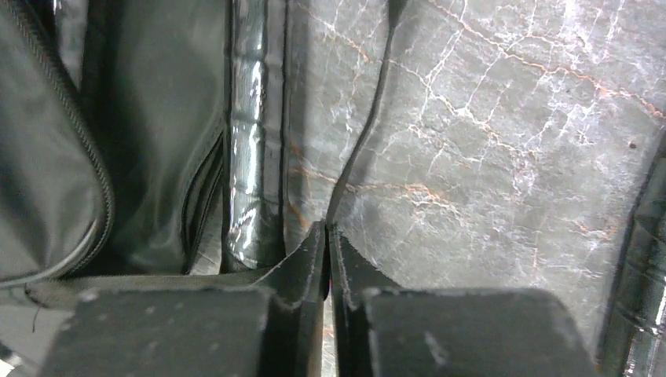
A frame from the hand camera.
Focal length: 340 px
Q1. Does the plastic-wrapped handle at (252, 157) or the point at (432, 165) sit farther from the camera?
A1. the point at (432, 165)

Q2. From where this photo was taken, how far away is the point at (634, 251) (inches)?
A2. 6 in

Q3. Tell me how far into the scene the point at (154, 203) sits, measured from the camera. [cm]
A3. 16 cm

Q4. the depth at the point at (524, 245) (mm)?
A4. 156 mm

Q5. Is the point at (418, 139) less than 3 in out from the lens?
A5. no

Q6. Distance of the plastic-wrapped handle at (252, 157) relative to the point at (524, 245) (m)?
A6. 0.13 m

